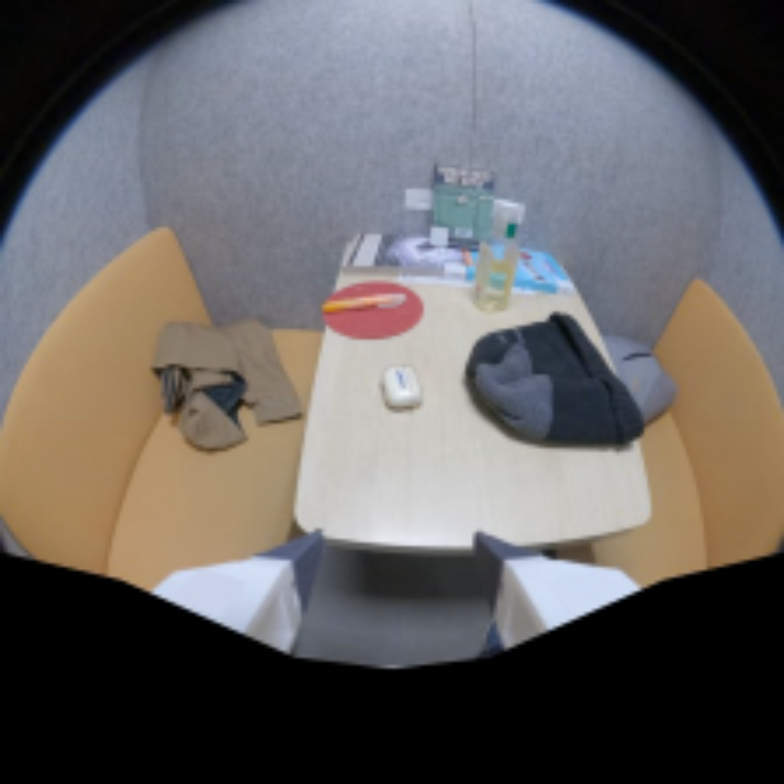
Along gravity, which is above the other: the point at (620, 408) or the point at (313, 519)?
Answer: the point at (620, 408)
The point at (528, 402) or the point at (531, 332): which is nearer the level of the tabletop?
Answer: the point at (531, 332)
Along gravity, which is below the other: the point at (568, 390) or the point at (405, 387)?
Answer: the point at (405, 387)
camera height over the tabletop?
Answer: 30.0 centimeters
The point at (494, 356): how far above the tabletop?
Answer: 4.0 centimeters
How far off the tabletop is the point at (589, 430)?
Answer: 2.7 centimeters
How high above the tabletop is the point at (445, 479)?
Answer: 0.0 centimeters
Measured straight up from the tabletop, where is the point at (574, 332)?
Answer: 4.5 centimeters
